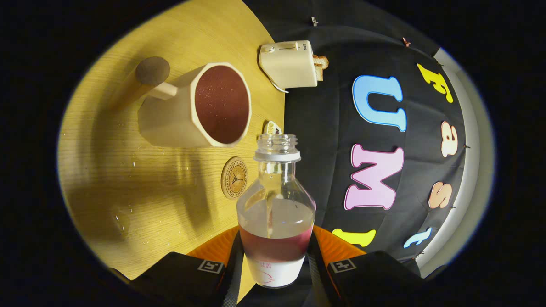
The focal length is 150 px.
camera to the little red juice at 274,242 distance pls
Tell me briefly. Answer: 8.4 centimetres or so.
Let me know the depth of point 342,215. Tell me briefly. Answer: Approximately 62.6 centimetres.
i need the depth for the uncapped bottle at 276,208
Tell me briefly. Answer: It's roughly 8.9 centimetres from the lens.
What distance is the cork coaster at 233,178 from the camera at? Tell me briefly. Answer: Its depth is about 26.6 centimetres.
